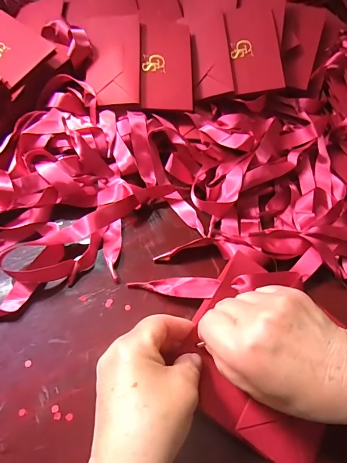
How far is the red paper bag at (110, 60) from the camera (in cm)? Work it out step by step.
Edges: (110, 16), (115, 104)
Real size ≈ 11.7 cm
Apparent size = √((115 - 110)² + (104 - 16)²) = 88 px
Focal length ≈ 330 px
Depth = focal length · real size / apparent size = 330 · 11.7 / 88 = 43.9 cm
